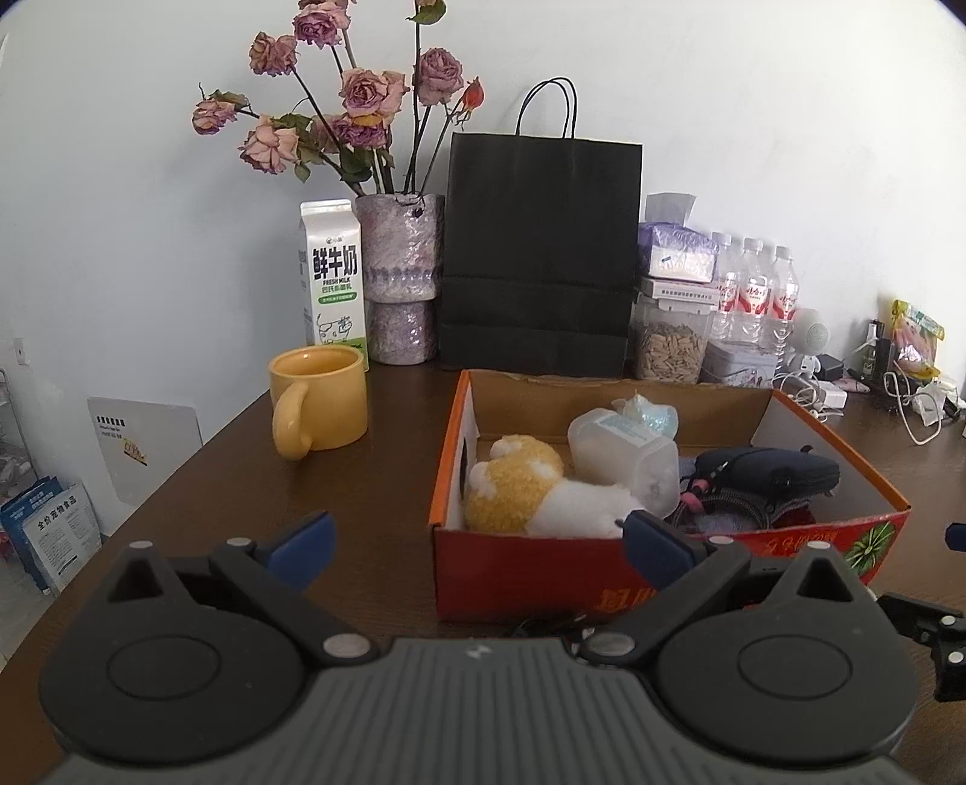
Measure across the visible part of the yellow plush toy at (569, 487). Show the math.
True size: about 10.3 cm
Edges: (467, 481), (629, 492)
Apparent size = sqrt((629 - 467)^2 + (492 - 481)^2) = 162 px
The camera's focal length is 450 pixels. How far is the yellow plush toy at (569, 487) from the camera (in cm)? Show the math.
Depth = focal length * true size / apparent size = 450 * 10.3 / 162 = 28.6 cm
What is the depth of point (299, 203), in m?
0.651
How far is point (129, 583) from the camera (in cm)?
6.7
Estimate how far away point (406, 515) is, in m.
0.326
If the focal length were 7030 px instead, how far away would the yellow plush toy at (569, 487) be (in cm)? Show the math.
Depth = focal length * true size / apparent size = 7030 * 10.3 / 162 = 447.0 cm
